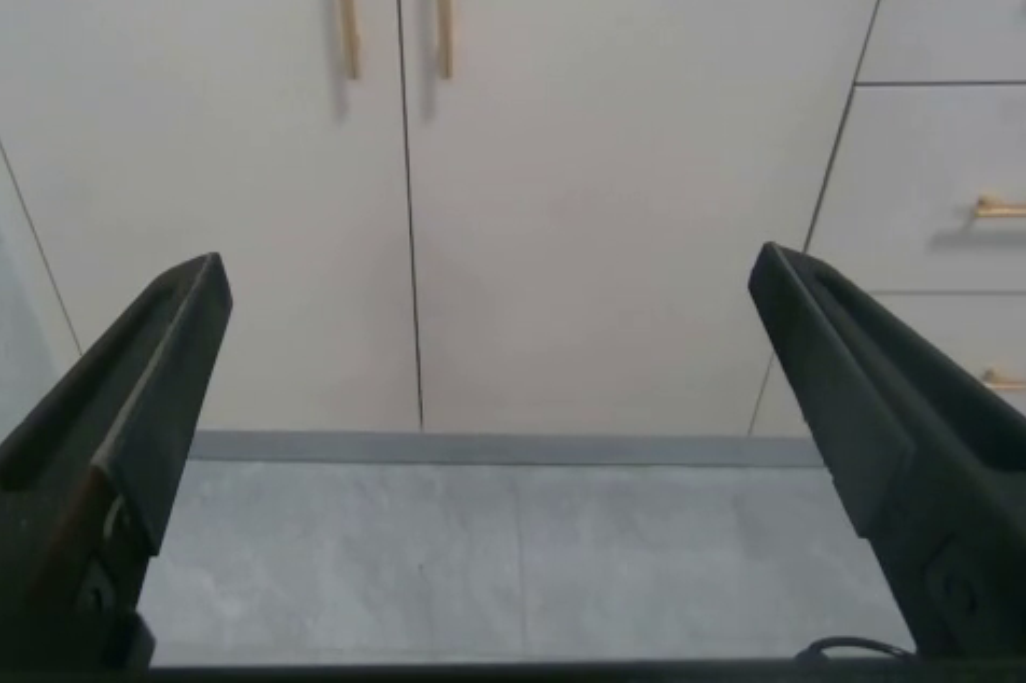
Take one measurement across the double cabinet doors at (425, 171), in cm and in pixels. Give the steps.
True size ≈ 80.7 cm
Endpoints: (14, 171), (824, 171)
Apparent size = 824 - 14 = 810 px
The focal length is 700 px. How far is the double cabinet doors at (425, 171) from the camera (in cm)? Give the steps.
Depth = focal length · true size / apparent size = 700 · 80.7 / 810 = 69.7 cm
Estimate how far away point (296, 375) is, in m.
0.858
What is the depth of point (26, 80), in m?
0.657
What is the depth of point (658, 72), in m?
0.628
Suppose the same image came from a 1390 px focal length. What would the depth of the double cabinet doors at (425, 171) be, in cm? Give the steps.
Depth = focal length · true size / apparent size = 1390 · 80.7 / 810 = 138.5 cm
